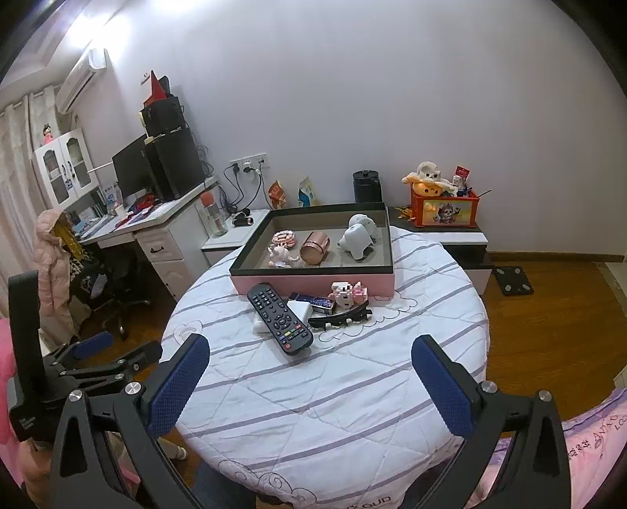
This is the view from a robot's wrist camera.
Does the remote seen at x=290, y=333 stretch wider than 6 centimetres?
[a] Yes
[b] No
b
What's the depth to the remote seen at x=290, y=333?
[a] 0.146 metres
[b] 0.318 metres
b
